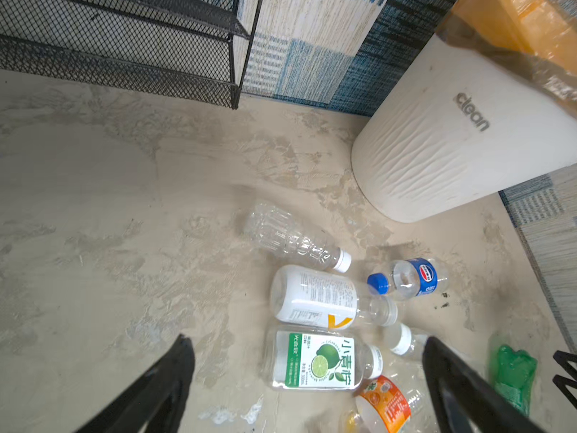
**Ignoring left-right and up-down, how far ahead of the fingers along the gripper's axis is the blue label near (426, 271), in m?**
0.254 meters.

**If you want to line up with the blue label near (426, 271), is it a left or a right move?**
Right.

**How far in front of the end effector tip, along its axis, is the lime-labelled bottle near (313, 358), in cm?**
12.7 centimeters.

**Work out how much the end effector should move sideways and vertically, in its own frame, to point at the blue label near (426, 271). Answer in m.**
Right by 0.193 meters; down by 0.179 meters.

